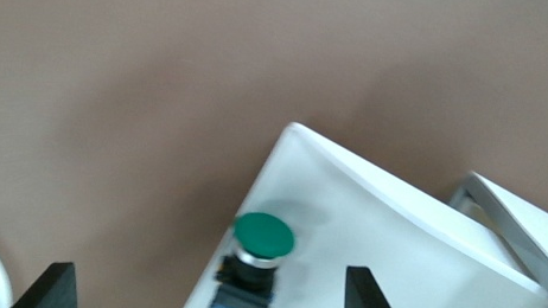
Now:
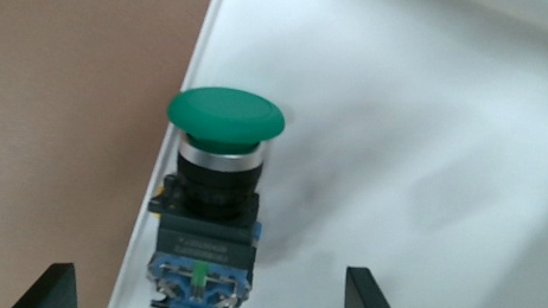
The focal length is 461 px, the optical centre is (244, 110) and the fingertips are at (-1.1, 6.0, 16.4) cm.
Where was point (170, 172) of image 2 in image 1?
[226, 256]
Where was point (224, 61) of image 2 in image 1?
[269, 199]
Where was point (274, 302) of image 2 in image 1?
out of view
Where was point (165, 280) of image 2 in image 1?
out of view
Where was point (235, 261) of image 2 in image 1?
out of view
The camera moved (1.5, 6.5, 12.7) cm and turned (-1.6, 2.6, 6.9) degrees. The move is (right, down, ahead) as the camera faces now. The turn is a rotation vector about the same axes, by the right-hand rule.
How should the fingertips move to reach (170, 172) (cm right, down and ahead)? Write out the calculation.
Same point in image 1: (226, 256)
Lens distortion: small
Without the rotation = (226, 256) rotated by (1.6, -2.6, -6.9) degrees = (222, 245)
Disparity in y = 245 − 172 = 73 px
Pixels from centre = 245 − 110 = 135 px
Depth = (focal length × move down − pixels from centre × move ahead) / disparity = (461 × 6.5 − 135 × 12.7) / 73 = (2996.5 − 1714.5) / 73 = 1282 / 73 = 17.6 cm
Right of the camera = (x − centre x) × depth / focal length = (170 − 244) × 17.6 / 461 = -2.8 cm
Down from the camera = (y − centre y) × depth / focal length = (172 − 110) × 17.6 / 461 = 2.4 cm
From the fingertips = (right, down, depth) − fingertips = (-2.8, 2.4, 17.6) − (-1.1, 6.0, 16.4) = (-1.7, -3.6, 1.2) cm
Between the fingers? no
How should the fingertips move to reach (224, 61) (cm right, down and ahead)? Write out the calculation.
Same point in image 1: (269, 199)
Lens distortion: small
Without the rotation = (269, 199) rotated by (1.6, -2.6, -6.9) degrees = (258, 183)
Disparity in y = 183 − 61 = 122 px
Pixels from centre = 183 − 110 = 73 px
Depth = (focal length × move down − pixels from centre × move ahead) / disparity = (461 × 6.5 − 73 × 12.7) / 122 = (2996.5 − 927.1) / 122 = 2069.4 / 122 = 17.0 cm
Right of the camera = (x − centre x) × depth / focal length = (224 − 244) × 17.0 / 461 = -0.7 cm
Down from the camera = (y − centre y) × depth / focal length = (61 − 110) × 17.0 / 461 = -1.8 cm
From the fingertips = (right, down, depth) − fingertips = (-0.7, -1.8, 17.0) − (-1.1, 6.0, 16.4) = (0.4, -7.8, 0.6) cm
Between the fingers? no
